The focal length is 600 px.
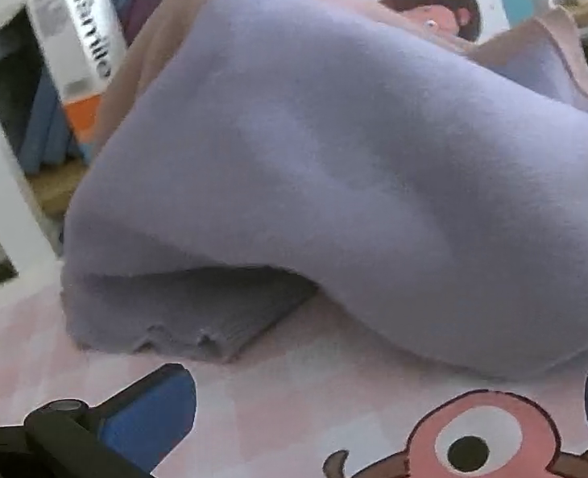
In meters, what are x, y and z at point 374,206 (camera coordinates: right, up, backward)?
(0.028, 0.011, -0.210)

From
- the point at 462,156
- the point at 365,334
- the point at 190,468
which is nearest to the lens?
the point at 462,156

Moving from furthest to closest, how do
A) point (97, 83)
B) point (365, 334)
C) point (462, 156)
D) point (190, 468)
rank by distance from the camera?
point (97, 83) > point (365, 334) > point (190, 468) > point (462, 156)

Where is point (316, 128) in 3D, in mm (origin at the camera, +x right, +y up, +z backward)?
(7, 39, -212)

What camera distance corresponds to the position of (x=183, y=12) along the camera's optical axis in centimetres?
26.0

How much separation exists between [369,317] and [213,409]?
79 mm

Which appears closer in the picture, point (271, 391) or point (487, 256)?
point (487, 256)

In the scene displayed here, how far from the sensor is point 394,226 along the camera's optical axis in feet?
0.689

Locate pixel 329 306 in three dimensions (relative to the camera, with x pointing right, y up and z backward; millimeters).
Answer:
(16, -31, -278)

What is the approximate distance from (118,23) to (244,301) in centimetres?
28.0

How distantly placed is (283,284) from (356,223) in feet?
0.259

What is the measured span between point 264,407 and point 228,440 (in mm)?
20

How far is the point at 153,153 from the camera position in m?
0.240

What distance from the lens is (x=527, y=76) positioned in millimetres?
270

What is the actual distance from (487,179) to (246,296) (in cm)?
12.8

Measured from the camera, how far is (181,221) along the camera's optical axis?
242 millimetres

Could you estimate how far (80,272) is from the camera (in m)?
0.293

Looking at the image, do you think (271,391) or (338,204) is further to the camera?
(271,391)

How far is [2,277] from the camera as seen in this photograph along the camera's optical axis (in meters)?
0.510

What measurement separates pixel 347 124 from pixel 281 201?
0.119 feet

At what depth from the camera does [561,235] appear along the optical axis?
0.188m

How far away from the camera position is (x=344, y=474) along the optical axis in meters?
0.195

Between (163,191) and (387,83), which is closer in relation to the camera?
(387,83)
